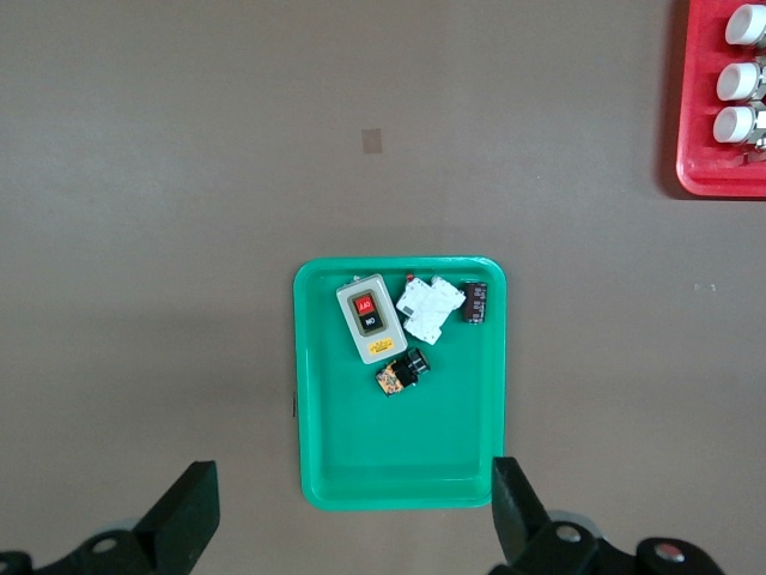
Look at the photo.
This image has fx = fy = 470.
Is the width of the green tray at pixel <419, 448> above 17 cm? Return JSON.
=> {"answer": true}
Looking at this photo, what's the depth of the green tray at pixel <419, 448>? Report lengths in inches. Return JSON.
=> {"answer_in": 24.7}
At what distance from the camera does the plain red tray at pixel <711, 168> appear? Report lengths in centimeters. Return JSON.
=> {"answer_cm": 58.5}
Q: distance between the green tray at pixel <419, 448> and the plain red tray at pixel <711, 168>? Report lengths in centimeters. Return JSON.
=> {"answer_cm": 52.4}
